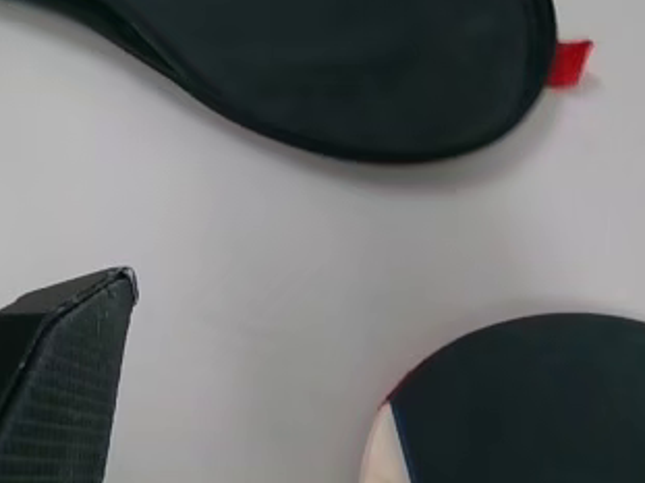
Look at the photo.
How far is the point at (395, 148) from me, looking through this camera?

It's roughly 288mm from the lens.

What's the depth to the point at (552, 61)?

Its depth is about 322mm.

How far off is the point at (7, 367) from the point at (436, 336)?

Approximately 202mm.

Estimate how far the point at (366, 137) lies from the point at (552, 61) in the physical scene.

That's roughly 91mm.

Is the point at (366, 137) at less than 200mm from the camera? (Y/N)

N.

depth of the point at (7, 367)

Estimated at 72mm.

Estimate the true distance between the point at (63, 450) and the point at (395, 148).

It's about 221mm.

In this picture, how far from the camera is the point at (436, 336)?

263mm or so.

